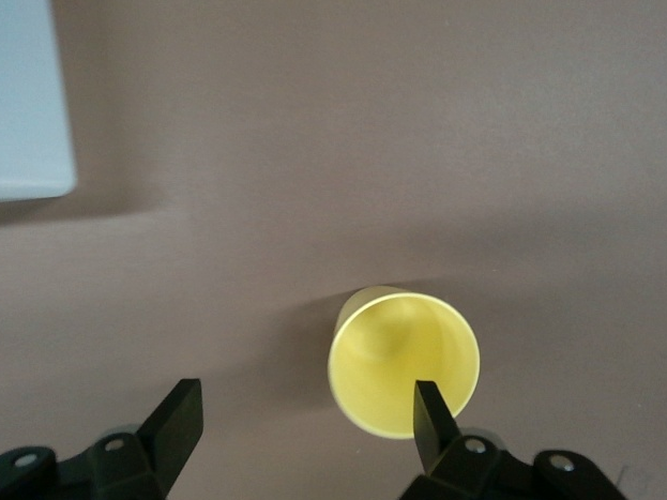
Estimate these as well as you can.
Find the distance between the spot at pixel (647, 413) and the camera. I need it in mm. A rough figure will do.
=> ~303 mm
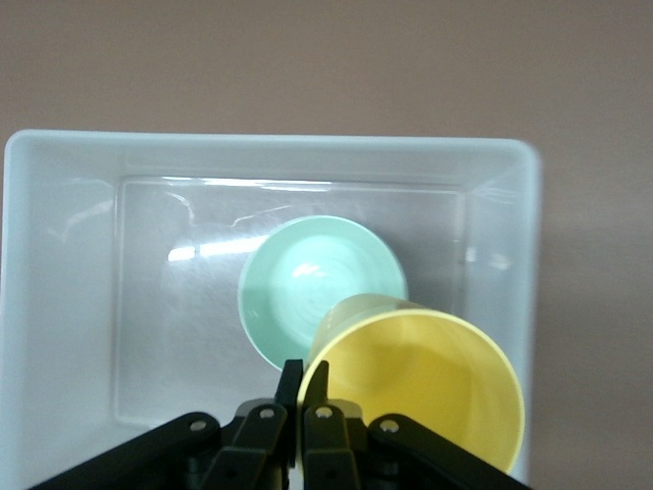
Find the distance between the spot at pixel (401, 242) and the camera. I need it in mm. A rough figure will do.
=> ~323 mm
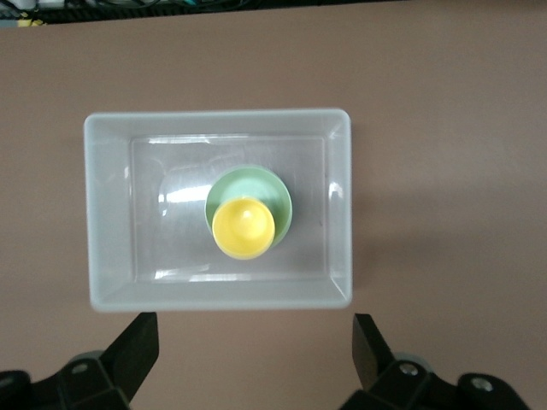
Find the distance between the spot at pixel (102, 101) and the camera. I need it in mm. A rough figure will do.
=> ~488 mm
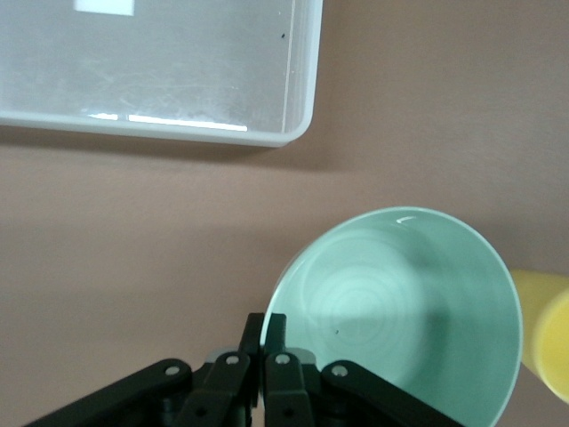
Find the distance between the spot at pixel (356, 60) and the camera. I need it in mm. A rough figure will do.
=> ~266 mm
